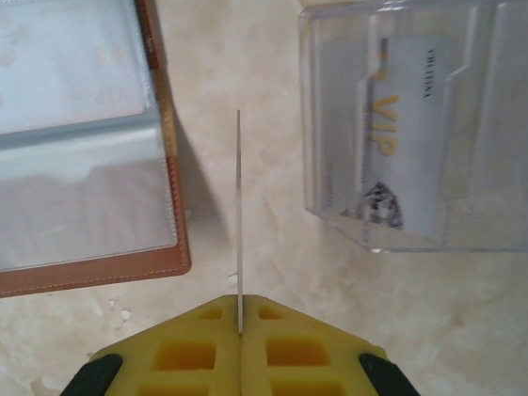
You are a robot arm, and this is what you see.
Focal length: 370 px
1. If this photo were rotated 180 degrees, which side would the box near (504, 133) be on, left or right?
left
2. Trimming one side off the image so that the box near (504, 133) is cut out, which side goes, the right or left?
right
